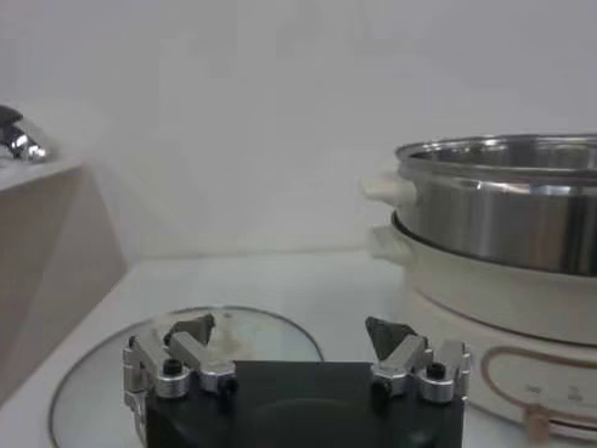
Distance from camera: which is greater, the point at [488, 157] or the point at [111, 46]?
the point at [111, 46]
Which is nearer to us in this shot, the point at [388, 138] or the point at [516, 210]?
the point at [516, 210]
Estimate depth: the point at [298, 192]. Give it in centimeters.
69.2 centimetres
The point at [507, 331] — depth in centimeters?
31.7 centimetres
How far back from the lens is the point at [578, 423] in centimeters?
29.8 centimetres
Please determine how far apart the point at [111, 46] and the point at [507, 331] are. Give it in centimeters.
65.7 centimetres
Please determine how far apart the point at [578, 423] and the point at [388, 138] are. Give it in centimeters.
47.4 centimetres
